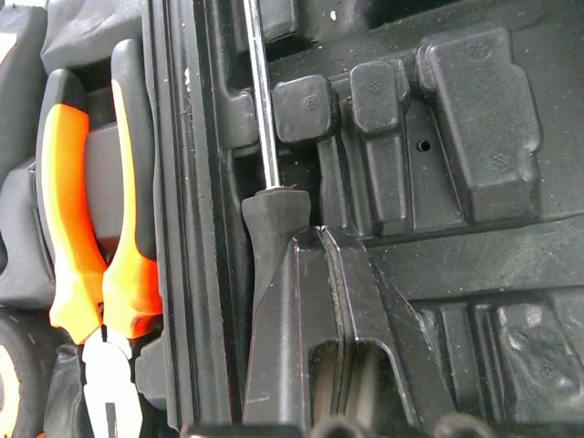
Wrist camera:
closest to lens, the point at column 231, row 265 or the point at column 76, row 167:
The point at column 231, row 265
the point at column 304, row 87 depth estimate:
11 cm
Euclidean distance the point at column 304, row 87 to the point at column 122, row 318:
9 cm
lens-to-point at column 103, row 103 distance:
14 cm
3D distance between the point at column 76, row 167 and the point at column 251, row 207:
8 cm
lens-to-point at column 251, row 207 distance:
11 cm
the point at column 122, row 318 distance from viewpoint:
11 cm
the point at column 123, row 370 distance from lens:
12 cm
